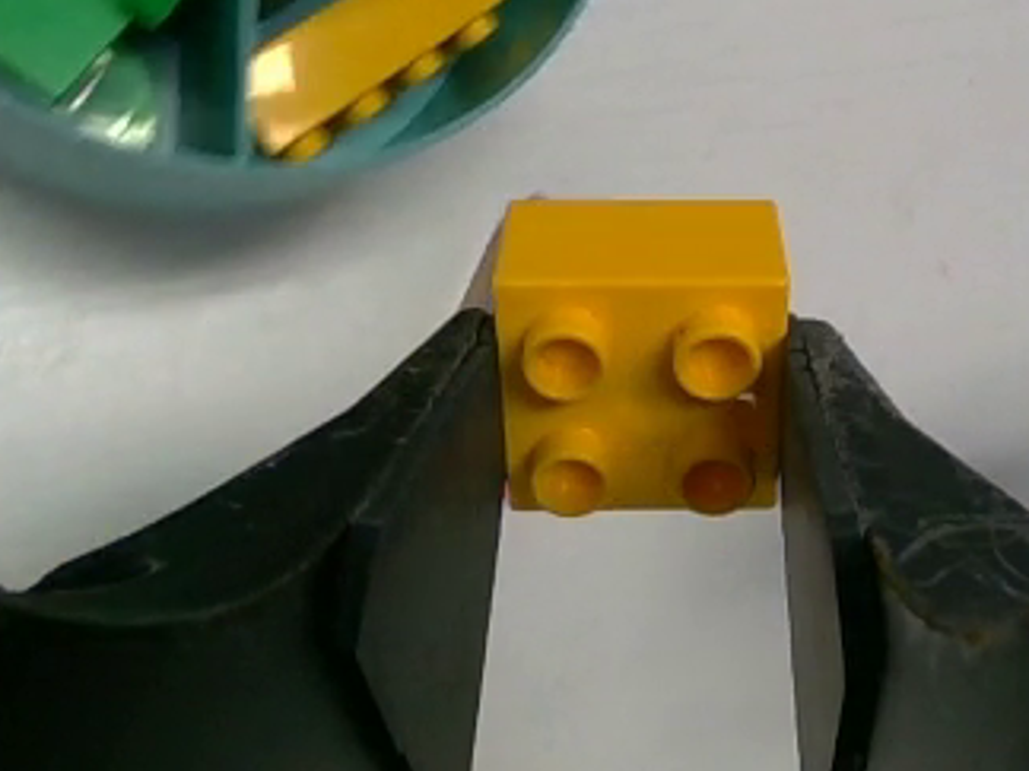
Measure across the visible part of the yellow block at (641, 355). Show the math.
Real size ≈ 3.5 cm
Opposite edges: (641, 204), (641, 506)
Size in the image = 506 − 204 = 302 px
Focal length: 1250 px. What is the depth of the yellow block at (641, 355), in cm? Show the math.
Depth = focal length × real size / size in the image = 1250 × 3.5 / 302 = 14.5 cm
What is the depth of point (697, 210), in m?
0.15
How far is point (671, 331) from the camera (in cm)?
13.6
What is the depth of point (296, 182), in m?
0.22
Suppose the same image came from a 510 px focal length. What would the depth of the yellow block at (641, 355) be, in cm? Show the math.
Depth = focal length × real size / size in the image = 510 × 3.5 / 302 = 5.9 cm
